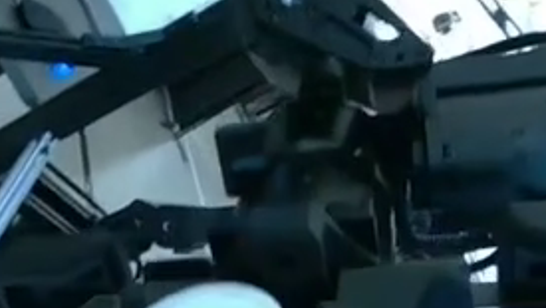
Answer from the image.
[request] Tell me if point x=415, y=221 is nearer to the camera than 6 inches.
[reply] No.
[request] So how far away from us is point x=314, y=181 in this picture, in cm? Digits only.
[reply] 21.0
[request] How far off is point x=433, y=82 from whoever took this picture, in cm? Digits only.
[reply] 25.4
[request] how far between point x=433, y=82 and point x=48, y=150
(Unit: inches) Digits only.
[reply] 19.3
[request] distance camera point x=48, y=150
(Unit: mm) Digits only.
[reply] 647
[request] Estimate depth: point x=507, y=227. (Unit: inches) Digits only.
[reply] 6.6
